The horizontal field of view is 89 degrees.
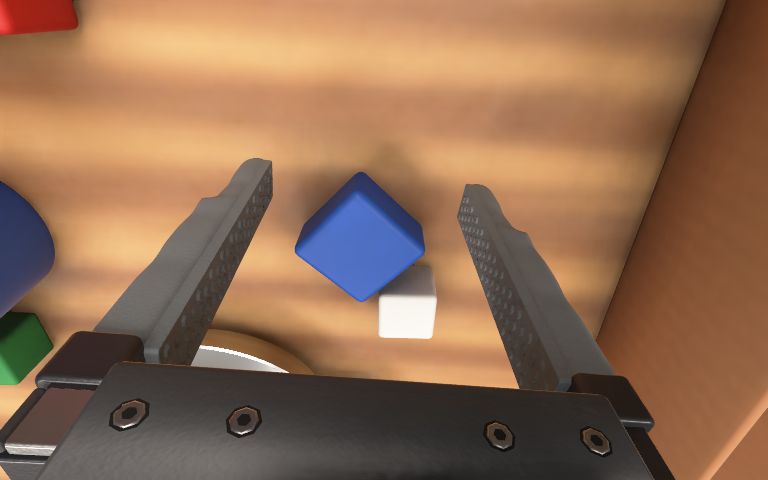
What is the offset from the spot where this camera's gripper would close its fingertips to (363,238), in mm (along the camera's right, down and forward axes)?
(-4, 21, 26)

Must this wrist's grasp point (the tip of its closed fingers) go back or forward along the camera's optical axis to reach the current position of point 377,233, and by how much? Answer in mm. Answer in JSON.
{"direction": "forward", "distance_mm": 24}

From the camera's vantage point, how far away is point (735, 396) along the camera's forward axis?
157mm

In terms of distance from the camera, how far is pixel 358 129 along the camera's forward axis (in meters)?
0.195

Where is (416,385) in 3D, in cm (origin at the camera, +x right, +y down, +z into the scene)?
(0.5, 2.4, 6.3)

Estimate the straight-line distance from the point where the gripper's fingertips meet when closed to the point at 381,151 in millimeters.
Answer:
42

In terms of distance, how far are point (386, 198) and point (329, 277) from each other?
5.1 cm

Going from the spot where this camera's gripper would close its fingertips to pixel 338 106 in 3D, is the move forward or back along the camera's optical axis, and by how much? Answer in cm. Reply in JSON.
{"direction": "forward", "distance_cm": 2.2}

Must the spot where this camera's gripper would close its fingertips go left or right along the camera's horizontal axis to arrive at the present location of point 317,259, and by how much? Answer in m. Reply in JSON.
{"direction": "left", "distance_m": 0.028}

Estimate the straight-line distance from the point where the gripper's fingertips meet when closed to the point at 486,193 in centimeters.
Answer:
4.9

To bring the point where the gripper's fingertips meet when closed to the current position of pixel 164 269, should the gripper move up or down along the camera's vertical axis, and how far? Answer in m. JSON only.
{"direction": "down", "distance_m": 0.029}

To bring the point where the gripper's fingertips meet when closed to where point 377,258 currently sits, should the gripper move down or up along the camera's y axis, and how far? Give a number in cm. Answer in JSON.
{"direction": "down", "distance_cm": 3.1}

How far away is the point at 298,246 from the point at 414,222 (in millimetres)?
63

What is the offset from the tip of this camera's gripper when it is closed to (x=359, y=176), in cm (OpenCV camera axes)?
(-0.6, -1.1, 3.0)

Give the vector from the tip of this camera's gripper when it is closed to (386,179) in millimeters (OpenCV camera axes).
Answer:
(8, -11, 41)

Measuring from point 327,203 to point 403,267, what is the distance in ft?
0.172

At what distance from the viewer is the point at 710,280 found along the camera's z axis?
169mm

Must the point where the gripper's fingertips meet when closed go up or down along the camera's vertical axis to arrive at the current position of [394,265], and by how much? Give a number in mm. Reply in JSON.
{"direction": "down", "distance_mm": 35}

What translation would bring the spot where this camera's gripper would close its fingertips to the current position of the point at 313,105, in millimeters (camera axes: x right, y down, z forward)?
(-28, -44, 22)

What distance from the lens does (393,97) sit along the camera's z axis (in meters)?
0.186
